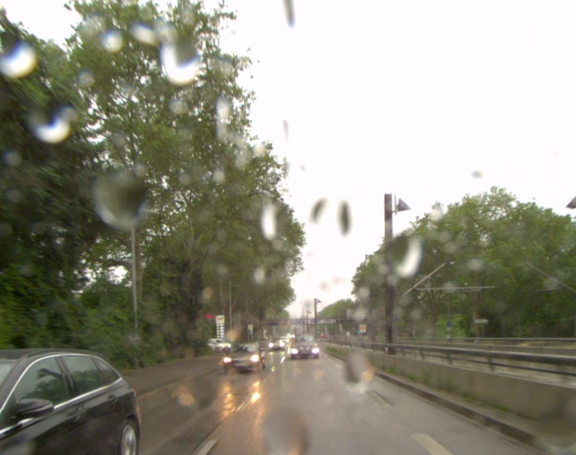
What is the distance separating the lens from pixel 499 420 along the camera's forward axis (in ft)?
23.1

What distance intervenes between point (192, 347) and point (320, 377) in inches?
832

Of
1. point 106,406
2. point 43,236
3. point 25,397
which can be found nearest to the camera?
point 25,397

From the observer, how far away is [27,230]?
15109mm

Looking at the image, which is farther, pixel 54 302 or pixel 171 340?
pixel 171 340

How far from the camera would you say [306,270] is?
2592 inches

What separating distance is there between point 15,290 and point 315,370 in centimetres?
1206

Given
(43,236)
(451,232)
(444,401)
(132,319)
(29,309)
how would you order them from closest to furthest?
(444,401) < (29,309) < (43,236) < (132,319) < (451,232)

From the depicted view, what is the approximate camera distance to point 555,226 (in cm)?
6229

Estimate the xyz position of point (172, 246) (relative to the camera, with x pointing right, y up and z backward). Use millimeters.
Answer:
(-10945, -2034, -46536)

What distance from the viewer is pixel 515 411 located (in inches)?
282

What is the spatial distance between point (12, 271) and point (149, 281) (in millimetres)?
18674

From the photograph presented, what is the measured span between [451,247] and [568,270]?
858 inches

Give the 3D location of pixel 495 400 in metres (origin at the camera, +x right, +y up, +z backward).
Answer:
(3.70, -3.03, -7.91)

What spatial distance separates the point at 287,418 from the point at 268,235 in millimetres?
30002

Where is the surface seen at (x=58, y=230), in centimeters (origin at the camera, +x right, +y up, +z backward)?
(-713, -17, -1539)

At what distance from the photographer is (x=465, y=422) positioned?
7.72 m

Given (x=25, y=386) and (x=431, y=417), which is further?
(x=431, y=417)

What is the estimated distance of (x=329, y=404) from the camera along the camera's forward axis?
10.6m

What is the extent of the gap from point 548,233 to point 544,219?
8847 millimetres

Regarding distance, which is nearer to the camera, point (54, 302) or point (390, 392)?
point (390, 392)

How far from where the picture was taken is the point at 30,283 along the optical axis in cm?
1607

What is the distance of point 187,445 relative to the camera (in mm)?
7011
